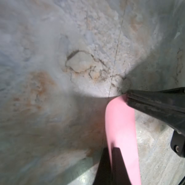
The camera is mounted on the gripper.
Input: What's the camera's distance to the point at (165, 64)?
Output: Roughly 102 mm.
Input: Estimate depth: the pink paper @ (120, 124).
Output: Around 95 mm.
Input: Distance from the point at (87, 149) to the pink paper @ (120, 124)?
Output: About 35 mm.
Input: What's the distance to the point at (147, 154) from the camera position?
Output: The camera is 125 mm from the point at (147, 154).
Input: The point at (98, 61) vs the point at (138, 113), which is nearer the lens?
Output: That would be the point at (98, 61).
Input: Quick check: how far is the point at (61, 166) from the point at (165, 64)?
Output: Around 132 mm.
